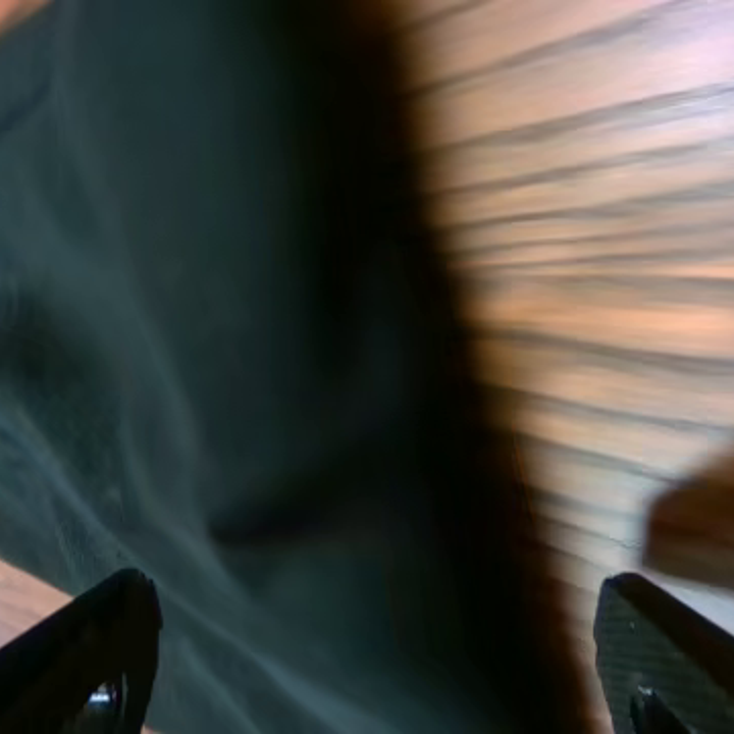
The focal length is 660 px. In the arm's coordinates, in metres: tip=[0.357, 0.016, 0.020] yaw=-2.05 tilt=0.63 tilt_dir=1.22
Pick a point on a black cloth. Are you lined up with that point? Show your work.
Black cloth: at (84, 278)
Going straight down, the gripper lands at: (456, 517)
Offset right in the image ~ -0.094 m
Offset up in the image ~ 0.022 m
Image right, in the arm's axes = (cos(yaw), sin(yaw)) = (cos(-2.05), sin(-2.05)) = (-0.461, -0.887)
Image up, in the arm's axes = (-sin(yaw), cos(yaw)) = (0.887, -0.461)
Move = offset right * image right + offset up * image up = -0.094 * (-0.461, -0.887) + 0.022 * (0.887, -0.461) = (0.063, 0.073) m
Target = tip + move = (0.357, 0.016) + (0.063, 0.073) = (0.420, 0.089) m
Length of the move = sqrt(0.063**2 + 0.073**2) = 0.096 m
Lined up (within 0.02 m)? 0.096 >= 0.02, so no
